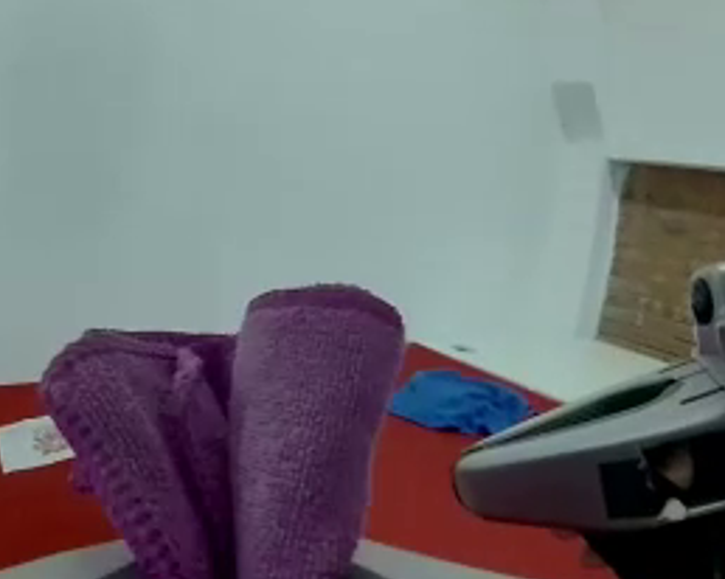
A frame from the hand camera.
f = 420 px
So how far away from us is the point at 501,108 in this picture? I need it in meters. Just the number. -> 1.265
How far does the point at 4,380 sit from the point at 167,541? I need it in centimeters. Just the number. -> 68.7
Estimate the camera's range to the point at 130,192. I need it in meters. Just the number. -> 0.602
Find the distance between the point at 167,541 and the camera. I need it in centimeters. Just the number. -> 6.3
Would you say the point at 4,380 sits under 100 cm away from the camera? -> yes
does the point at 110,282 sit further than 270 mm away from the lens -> yes
